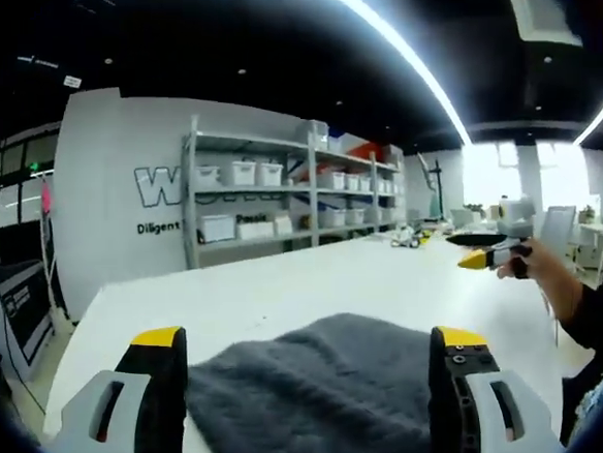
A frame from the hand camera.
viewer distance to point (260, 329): 0.4 m.
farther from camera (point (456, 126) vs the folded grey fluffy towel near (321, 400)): Point (456, 126).
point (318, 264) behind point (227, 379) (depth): 0.7 m.
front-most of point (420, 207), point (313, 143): Point (313, 143).
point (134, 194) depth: 1.9 m.
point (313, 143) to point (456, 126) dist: 3.1 m.
